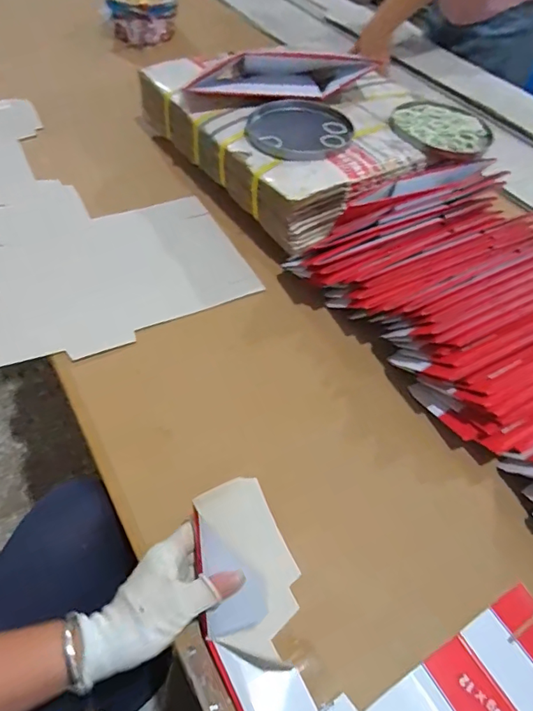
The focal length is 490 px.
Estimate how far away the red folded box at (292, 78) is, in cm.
81.8
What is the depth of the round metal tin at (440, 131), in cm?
80.2
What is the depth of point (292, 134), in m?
0.765
